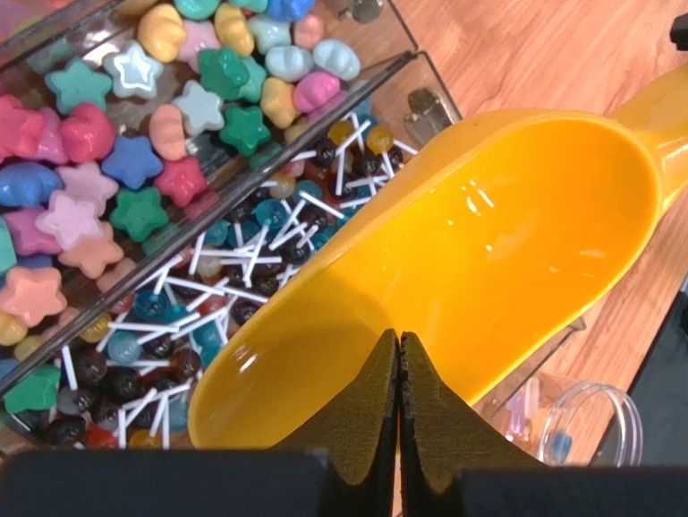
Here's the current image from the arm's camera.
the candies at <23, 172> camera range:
23.6 cm
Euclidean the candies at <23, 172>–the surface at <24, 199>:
1.0 cm
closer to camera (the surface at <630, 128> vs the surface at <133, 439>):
the surface at <630, 128>
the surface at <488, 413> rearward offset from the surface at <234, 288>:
9.3 cm
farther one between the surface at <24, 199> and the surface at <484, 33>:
the surface at <484, 33>
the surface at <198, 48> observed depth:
26.9 cm
